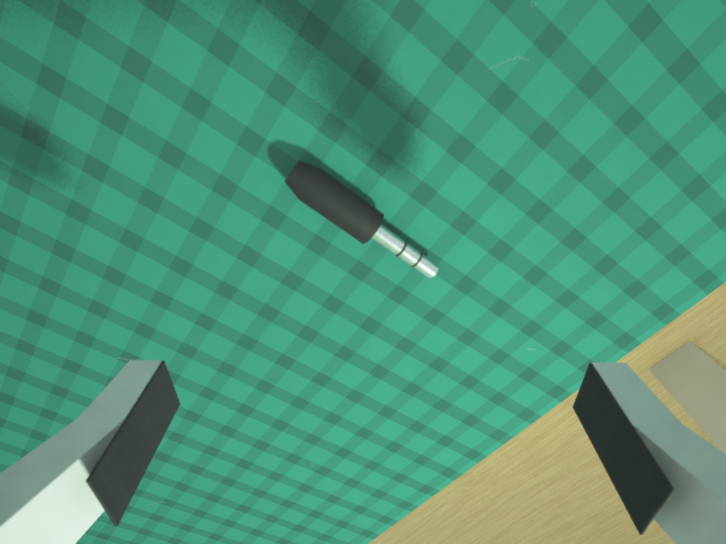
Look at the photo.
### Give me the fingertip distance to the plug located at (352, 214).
Roughly 58 mm.

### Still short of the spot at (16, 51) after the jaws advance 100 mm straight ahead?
no

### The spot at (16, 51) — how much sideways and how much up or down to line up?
Just 107 mm to the left and 70 mm up.

